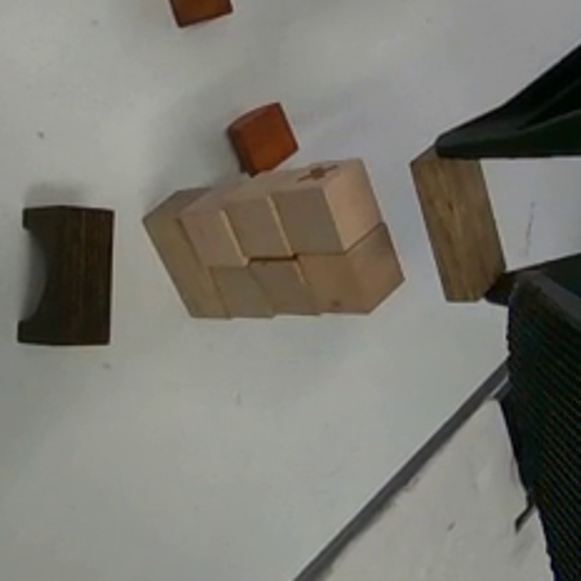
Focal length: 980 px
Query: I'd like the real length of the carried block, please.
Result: 57 millimeters
